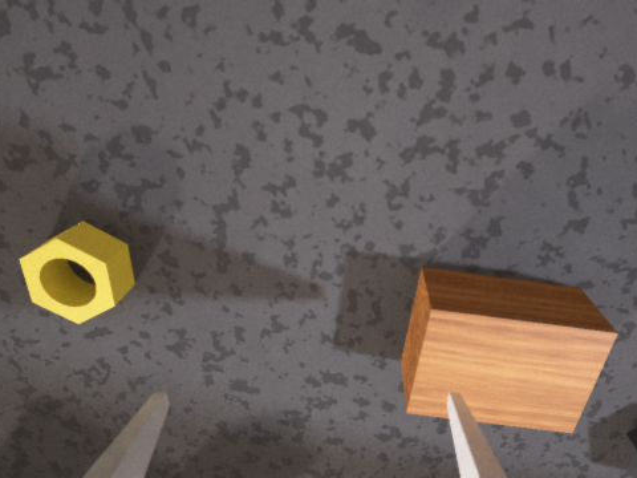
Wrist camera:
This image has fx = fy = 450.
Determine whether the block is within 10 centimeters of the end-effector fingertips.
yes

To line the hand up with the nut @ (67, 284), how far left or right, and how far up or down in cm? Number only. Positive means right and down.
-8.0, -1.2

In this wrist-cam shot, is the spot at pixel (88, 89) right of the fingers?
no

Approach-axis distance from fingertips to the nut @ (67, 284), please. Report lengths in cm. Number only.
3.7

